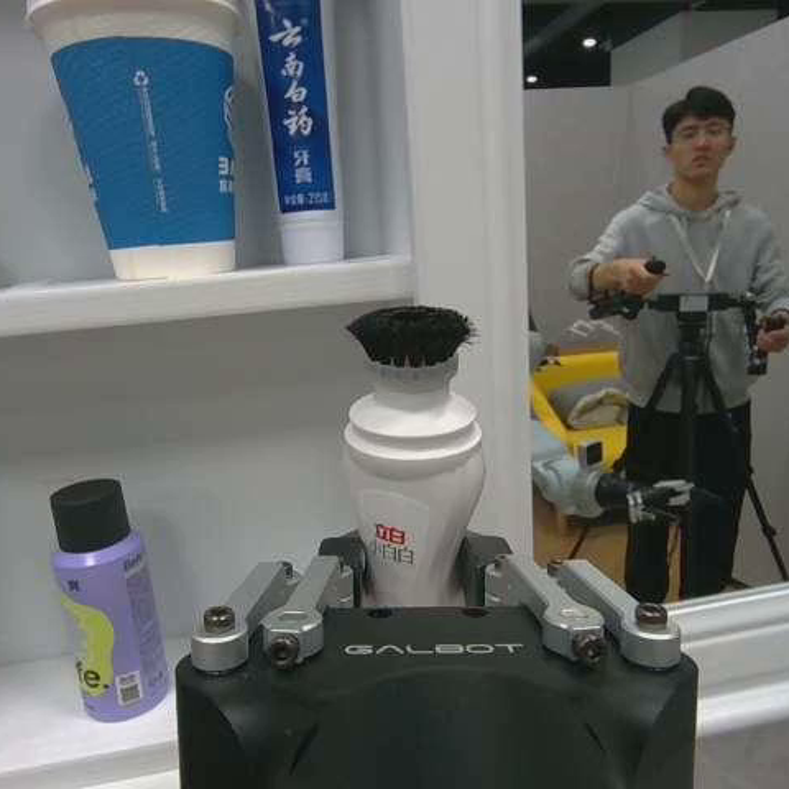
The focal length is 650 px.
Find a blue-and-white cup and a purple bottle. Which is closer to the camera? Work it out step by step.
Blue-and-white cup: at (155, 130), depth ~ 25.7 cm
Purple bottle: at (106, 597), depth ~ 31.3 cm
Comparison: 25.7 < 31.3
Closer: blue-and-white cup
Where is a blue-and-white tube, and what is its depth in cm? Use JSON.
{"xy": [298, 124], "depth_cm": 29.3}
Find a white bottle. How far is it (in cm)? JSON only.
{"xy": [413, 477], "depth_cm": 17.6}
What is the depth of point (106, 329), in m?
0.35
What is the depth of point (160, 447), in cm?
36.1
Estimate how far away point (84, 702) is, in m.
0.33
